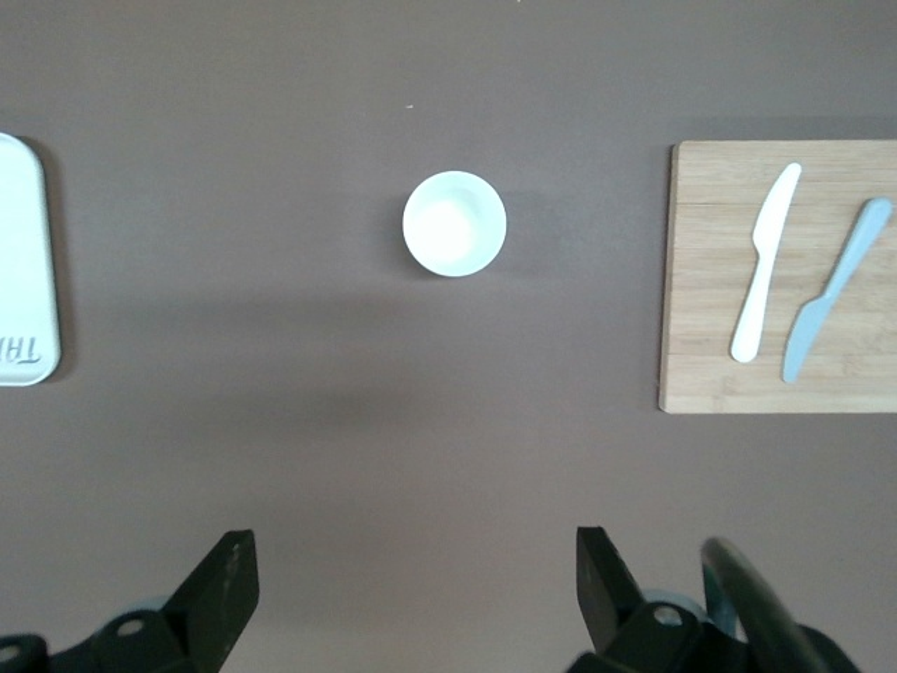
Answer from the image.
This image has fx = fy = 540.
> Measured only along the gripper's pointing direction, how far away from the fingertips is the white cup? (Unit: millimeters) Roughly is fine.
318 millimetres
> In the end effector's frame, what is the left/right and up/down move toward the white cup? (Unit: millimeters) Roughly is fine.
Right: 18 millimetres / up: 125 millimetres
